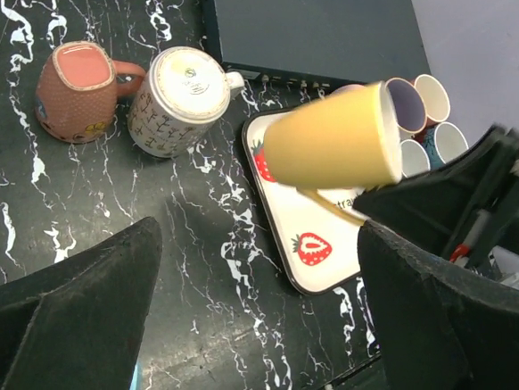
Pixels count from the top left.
The yellow mug sits 16 centimeters from the gripper's fingertips.
The forward distance from the fingertips along the gripper's axis to the strawberry tray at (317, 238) is 21 centimeters.
In the left-right direction, the strawberry tray is displaced from the claw by 8 centimeters to the right.
